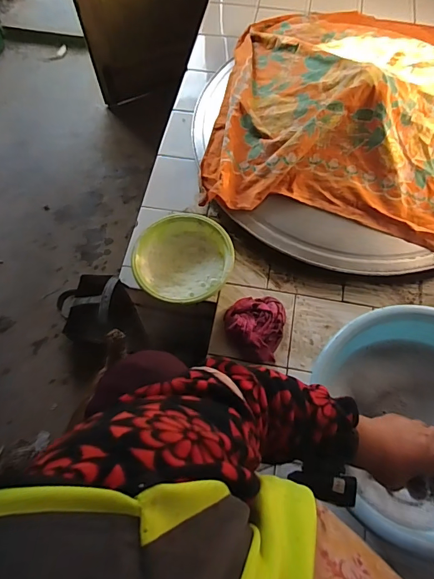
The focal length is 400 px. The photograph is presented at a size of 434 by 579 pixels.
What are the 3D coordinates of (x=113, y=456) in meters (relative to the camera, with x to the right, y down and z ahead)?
(-0.053, 0.086, 0.206)

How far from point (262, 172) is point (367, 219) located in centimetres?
23.6

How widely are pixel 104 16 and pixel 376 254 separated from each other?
1520 mm

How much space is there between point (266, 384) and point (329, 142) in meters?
0.633

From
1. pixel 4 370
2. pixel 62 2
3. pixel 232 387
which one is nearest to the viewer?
pixel 232 387

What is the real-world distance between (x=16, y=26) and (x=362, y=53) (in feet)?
6.853

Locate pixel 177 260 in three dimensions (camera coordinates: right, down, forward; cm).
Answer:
(-8.4, -6.1, 85.2)

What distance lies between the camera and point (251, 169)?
2.844 feet

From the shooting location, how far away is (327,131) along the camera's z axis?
0.835 m

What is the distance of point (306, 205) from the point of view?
2.687 ft

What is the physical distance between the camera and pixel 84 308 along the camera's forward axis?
1.375m

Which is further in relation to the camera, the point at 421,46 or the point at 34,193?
the point at 34,193

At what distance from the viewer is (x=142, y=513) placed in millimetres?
160

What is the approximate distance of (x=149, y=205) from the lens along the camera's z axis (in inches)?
36.70

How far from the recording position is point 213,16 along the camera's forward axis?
1.808 meters

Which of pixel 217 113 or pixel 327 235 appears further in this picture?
pixel 217 113

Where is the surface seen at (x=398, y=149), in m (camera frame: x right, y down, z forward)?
(0.369, -0.285, 0.813)

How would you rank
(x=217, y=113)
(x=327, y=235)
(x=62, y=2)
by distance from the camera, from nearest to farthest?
(x=327, y=235), (x=217, y=113), (x=62, y=2)

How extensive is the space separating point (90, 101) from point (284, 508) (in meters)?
2.101

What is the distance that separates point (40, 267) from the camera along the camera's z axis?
1.615 metres

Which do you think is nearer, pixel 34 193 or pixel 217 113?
pixel 217 113

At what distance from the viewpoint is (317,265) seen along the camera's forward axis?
805mm

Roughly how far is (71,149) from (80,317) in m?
0.879
